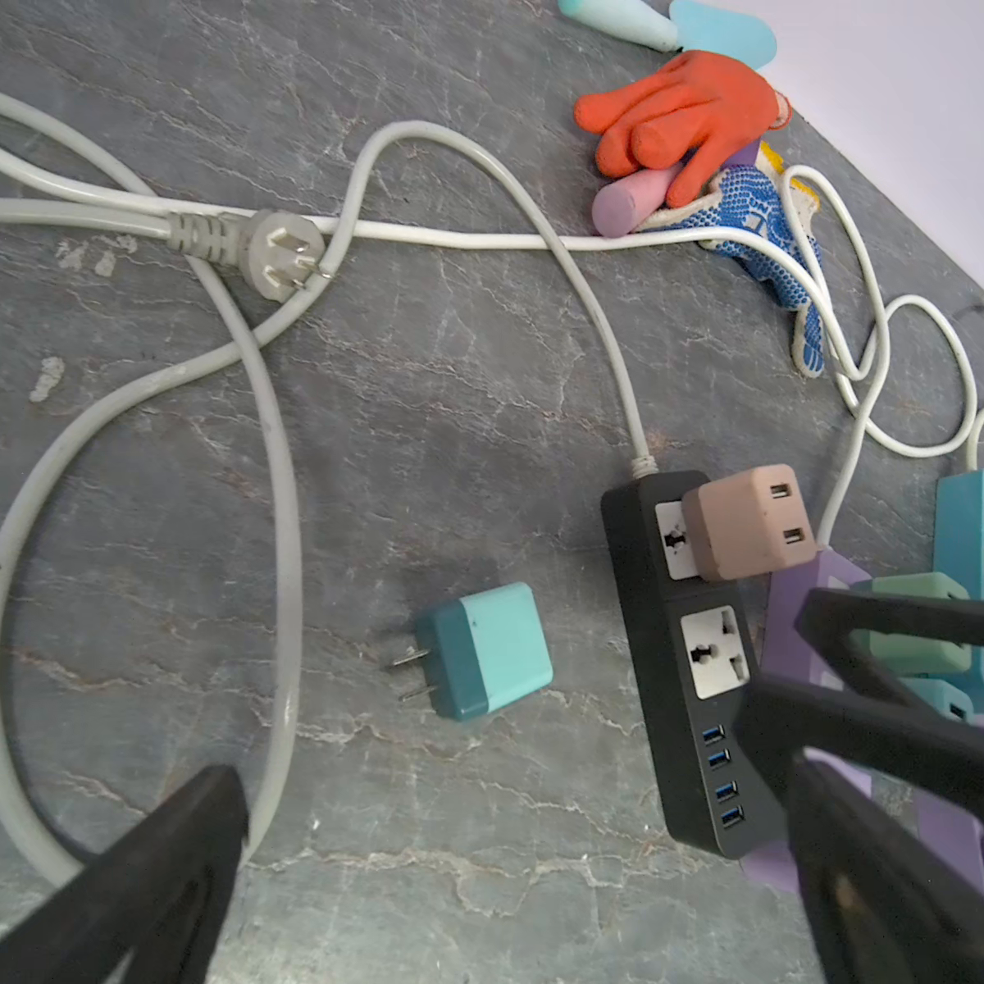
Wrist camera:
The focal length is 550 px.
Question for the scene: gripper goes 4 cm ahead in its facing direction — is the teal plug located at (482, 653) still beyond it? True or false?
true

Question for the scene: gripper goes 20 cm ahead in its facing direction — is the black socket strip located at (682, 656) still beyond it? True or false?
false

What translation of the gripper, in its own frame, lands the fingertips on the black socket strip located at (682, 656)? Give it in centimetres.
The hand-frame displacement from the fingertips to the black socket strip located at (682, 656) is 8.2 cm right, 8.9 cm down and 12.8 cm forward.

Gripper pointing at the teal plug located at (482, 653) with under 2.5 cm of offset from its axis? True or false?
false

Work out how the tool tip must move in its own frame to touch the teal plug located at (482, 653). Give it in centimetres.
The hand-frame displacement from the fingertips to the teal plug located at (482, 653) is 0.6 cm left, 6.2 cm down and 10.1 cm forward.

